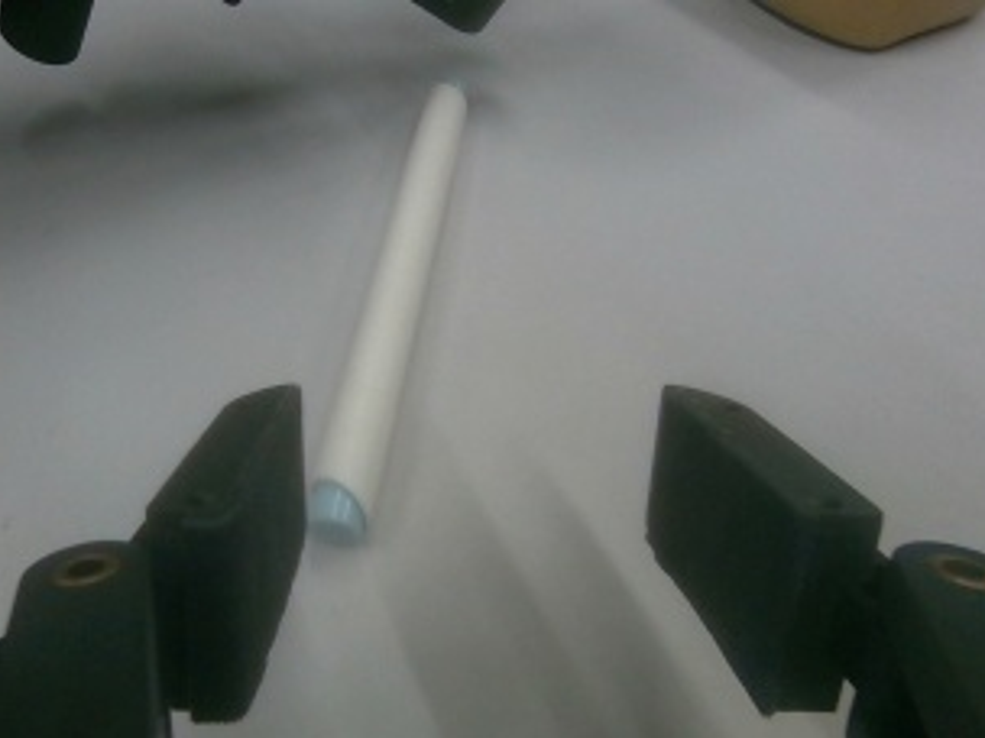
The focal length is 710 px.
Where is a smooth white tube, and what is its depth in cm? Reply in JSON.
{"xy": [393, 309], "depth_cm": 15.4}
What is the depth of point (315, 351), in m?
0.16
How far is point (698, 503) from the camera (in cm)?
8.6
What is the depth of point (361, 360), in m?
0.15
